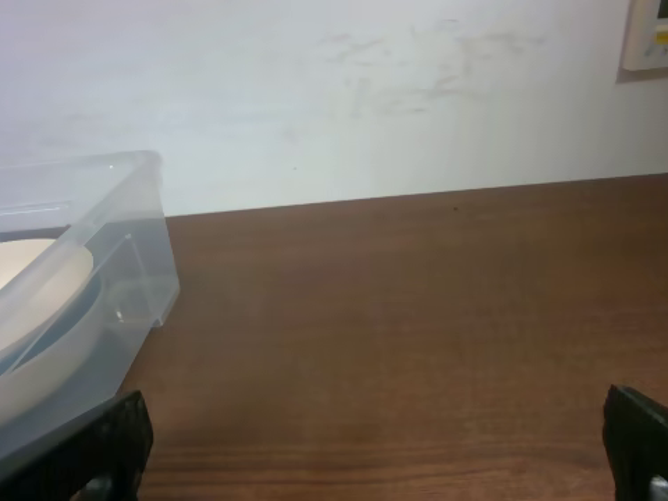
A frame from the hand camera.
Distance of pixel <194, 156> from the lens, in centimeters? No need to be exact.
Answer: approx. 61 cm
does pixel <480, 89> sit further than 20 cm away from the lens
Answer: yep
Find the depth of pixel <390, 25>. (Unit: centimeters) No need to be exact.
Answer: approx. 52 cm
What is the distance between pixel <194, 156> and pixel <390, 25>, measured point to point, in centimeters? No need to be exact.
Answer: approx. 30 cm
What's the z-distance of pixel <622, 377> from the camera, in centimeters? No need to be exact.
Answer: approx. 30 cm
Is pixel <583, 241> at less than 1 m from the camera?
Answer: yep
